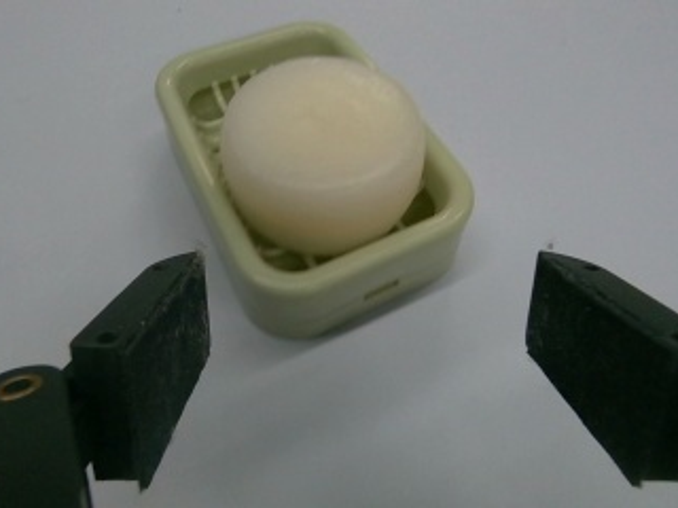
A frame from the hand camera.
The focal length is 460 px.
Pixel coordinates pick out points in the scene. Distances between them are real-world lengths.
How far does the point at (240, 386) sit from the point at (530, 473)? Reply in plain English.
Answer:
Roughly 4 in in a straight line.
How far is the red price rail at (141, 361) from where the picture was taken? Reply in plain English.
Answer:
I can't tell, because I don't see any red price rail.
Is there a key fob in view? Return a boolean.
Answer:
false
